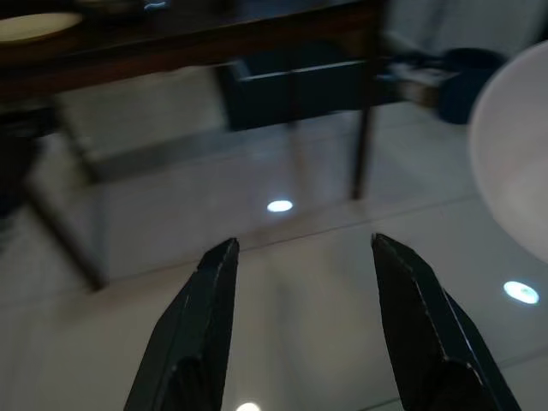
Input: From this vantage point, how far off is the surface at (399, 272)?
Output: approx. 8.9 centimetres
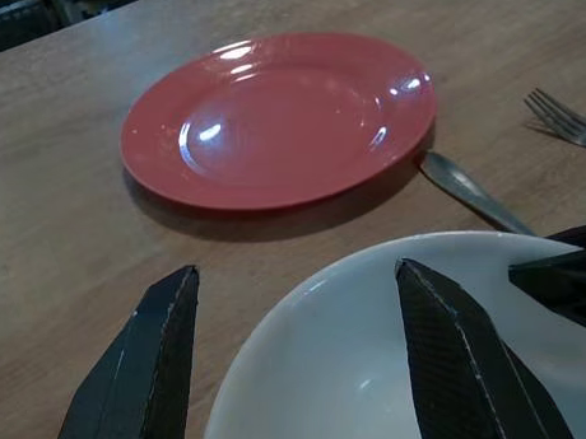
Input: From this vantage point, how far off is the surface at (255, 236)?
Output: approx. 28.1 centimetres
